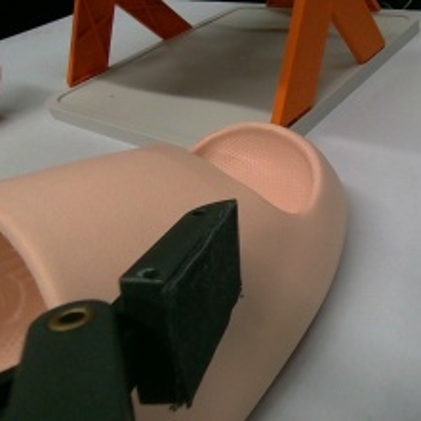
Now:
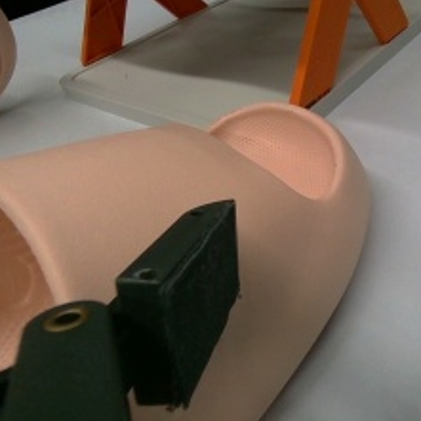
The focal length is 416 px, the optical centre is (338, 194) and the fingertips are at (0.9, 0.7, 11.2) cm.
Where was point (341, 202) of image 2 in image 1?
[319, 216]
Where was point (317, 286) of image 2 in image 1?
[297, 294]
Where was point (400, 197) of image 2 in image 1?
[378, 210]
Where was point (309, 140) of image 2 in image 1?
[289, 157]
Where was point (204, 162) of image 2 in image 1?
[189, 181]
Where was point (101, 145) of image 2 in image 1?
[90, 166]
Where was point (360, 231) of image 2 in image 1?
[338, 243]
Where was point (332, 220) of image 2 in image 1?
[311, 232]
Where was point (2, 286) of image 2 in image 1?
out of view
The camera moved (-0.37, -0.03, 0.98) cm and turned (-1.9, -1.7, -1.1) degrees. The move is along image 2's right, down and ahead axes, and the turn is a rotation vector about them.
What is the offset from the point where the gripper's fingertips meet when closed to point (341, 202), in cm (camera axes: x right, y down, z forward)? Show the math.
Same point in image 1: (319, 216)
Lens distortion: small
With the camera's turn undone = (319, 216) rotated by (1.9, 1.7, 1.1) degrees = (331, 202)
Shift in x = 331 - 341 = -10 px
Pixels from centre = 331 - 338 = -7 px
Depth = (focal length * move right - pixels from centre * move ahead) / shift = (416 * (-0.37) - (-7) * 0.98) / (-10) = (-153.92 - (-6.86)) / (-10) = -147.06 / (-10) = 14.7 cm
Right of the camera = (x - centre x) * depth / focal length = (341 - 338) * 14.7 / 416 = 0.1 cm
Down from the camera = (y - centre y) * depth / focal length = (202 - 194) * 14.7 / 416 = 0.3 cm
Offset = (right, down, depth) - fingertips = (0.1, 0.3, 14.7) - (0.9, 0.7, 11.2) = (-0.8, -0.4, 3.5) cm
Would closing now pinch that exact spot? no
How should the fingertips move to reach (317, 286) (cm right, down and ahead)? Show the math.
Same point in image 1: (297, 294)
Lens distortion: small
With the camera's turn undone = (297, 294) rotated by (1.9, 1.7, 1.1) degrees = (308, 279)
Shift in x = 308 - 317 = -9 px, too small to triangulate
Estimated depth: about 13.7 cm
Right of the camera = (x - centre x) * depth / focal length = (317 - 338) * 13.7 / 416 = -0.7 cm
Down from the camera = (y - centre y) * depth / focal length = (286 - 194) * 13.7 / 416 = 3.0 cm
Offset = (right, down, depth) - fingertips = (-0.7, 3.0, 13.7) - (0.9, 0.7, 11.2) = (-1.6, 2.3, 2.5) cm
Would closing now pinch that exact spot? no
